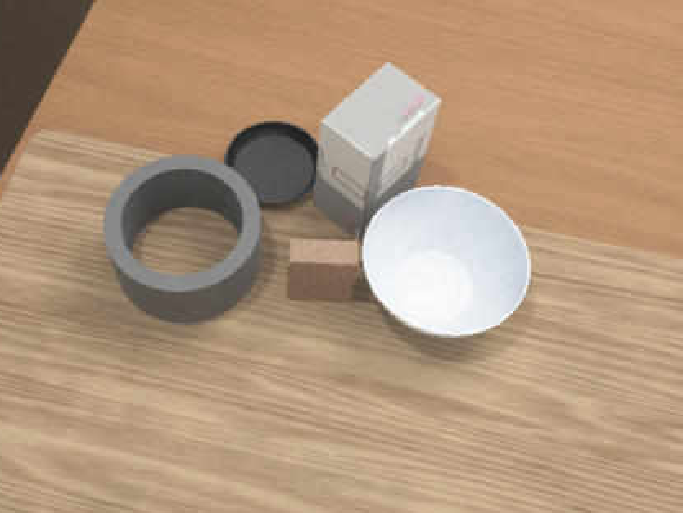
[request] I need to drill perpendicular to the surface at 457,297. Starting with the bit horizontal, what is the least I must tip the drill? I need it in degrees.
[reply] 90°
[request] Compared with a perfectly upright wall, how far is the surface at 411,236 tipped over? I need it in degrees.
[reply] 42°
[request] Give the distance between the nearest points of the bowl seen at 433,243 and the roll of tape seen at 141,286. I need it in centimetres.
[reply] 6.4cm
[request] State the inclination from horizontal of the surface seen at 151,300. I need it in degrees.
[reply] 90°
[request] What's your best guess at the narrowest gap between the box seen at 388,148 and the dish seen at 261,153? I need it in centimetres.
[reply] 0.5cm
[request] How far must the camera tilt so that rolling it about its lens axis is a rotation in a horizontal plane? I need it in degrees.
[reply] 28°
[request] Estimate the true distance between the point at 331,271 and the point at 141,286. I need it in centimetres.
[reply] 11.4cm
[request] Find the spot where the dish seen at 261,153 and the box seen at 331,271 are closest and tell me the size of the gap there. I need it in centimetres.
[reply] 5.0cm
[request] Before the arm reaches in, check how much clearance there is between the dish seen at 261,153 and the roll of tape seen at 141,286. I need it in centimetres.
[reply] 0.6cm
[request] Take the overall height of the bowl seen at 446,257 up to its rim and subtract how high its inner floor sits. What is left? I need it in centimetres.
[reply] 3.9cm
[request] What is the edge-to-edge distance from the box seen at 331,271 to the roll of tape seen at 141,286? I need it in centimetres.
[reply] 1.9cm
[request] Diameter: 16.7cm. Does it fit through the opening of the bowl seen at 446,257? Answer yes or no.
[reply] no
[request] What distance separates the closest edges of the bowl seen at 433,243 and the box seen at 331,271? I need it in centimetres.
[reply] 0.4cm
